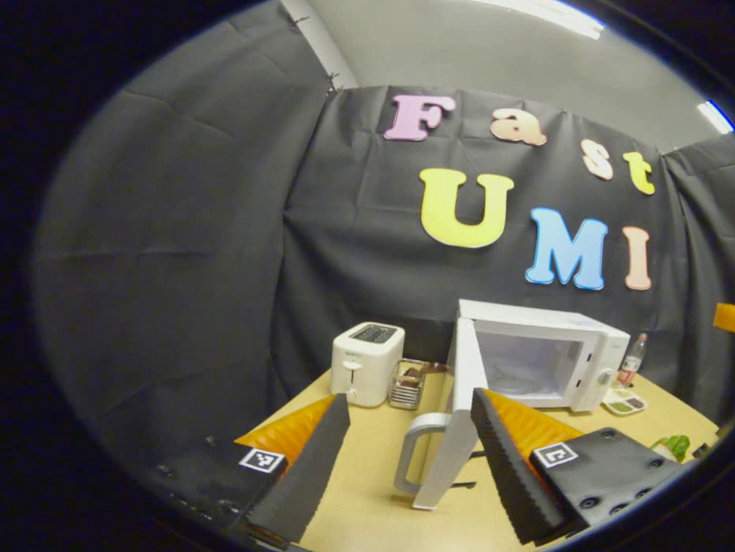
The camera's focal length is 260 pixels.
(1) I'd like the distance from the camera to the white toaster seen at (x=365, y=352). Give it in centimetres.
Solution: 50.7cm.
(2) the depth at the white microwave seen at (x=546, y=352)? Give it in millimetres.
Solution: 537mm.
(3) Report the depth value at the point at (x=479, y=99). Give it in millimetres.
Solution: 852mm.
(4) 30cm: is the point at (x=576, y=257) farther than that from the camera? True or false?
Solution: True.
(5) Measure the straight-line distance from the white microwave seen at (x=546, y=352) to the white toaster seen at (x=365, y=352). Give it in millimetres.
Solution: 500mm.
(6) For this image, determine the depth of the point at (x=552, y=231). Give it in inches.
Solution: 29.0in.
